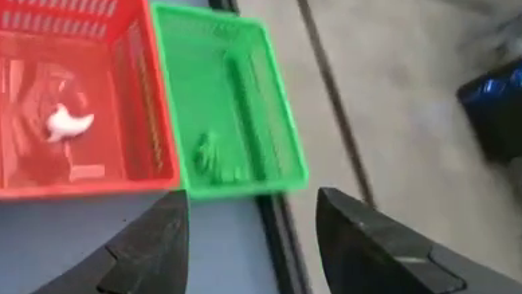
[request] Is the white trinket most distant from the right or left edge of the photo?
[reply] Right
[request] Which side of the white trinket do I put my fingers on to slide it closer to the gripper, right or left, in the camera view?
[reply] Left
